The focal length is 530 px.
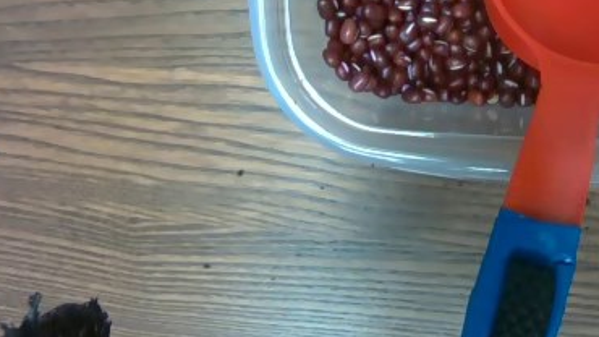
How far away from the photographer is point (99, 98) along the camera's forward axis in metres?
0.257

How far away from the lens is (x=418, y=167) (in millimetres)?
150

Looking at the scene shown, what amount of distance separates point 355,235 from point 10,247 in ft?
0.606

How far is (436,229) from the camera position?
22.3 cm

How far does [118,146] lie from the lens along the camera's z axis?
0.260 metres

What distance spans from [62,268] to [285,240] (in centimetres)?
12.4

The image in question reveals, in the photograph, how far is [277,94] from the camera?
150 millimetres

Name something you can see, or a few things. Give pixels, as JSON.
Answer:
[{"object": "clear plastic tub", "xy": [335, 128]}]

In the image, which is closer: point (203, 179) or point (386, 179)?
point (386, 179)

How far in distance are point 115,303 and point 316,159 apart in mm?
134

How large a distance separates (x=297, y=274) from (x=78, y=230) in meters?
0.115

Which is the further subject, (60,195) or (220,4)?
(60,195)

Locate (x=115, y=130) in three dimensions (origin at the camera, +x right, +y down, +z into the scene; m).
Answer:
(-0.085, -0.018, 0.259)

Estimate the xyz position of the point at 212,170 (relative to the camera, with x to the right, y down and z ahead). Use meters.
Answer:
(-0.039, 0.001, 0.248)

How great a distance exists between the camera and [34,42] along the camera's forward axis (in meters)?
0.260

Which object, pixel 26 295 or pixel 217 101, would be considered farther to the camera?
pixel 26 295

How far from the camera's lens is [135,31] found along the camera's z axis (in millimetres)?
243

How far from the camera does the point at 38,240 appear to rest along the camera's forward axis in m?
0.289
